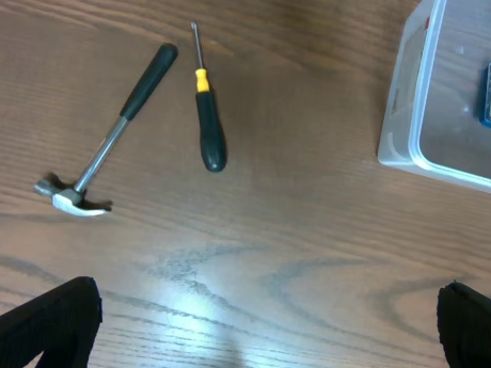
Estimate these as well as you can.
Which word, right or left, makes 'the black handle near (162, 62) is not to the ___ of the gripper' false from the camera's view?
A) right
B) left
B

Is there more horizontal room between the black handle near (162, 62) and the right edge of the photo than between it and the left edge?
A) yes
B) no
A

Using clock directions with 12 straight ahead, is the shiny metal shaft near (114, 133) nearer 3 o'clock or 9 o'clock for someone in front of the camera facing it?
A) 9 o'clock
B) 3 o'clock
B

